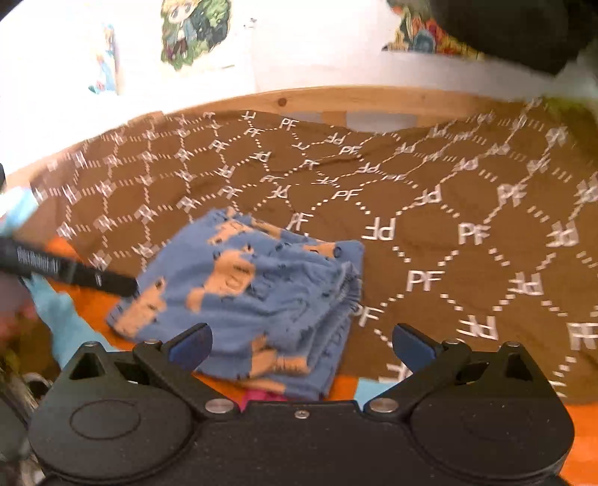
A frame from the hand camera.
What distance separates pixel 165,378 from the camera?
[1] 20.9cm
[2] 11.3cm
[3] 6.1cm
3
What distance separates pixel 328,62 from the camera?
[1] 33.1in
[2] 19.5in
2
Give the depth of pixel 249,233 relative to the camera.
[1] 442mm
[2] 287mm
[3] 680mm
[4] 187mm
2
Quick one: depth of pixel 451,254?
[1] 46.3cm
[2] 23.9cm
2
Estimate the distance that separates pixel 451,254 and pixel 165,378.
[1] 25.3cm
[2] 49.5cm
1
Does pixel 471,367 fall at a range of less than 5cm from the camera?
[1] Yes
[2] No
2
